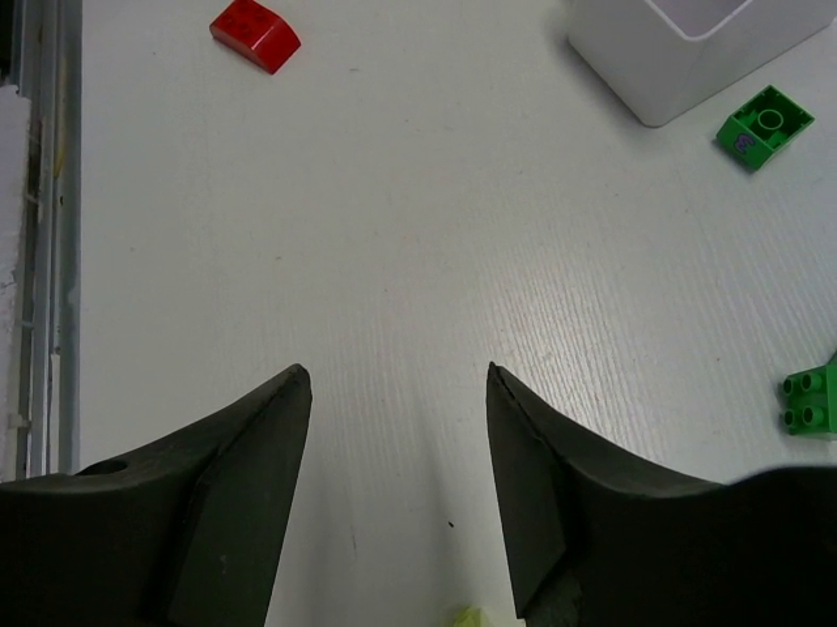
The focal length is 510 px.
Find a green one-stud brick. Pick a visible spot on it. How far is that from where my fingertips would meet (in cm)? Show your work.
Where the fingertips would meet: at (397, 378), depth ≈ 14.9 cm
Green one-stud brick: at (768, 123), depth ≈ 29.2 cm
Forward = object depth − fingertip depth = 29.2 − 14.9 = 14.3 cm
Right of the fingertips ≈ 20.8 cm
Down from the fingertips ≈ -13.1 cm
Distance = √(forward² + right² + down²) = √(14.3² + 20.8² + (-13.1)²) = 28.4 cm
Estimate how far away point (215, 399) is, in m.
0.300
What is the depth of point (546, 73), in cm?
33.3
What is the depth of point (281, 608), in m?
0.265
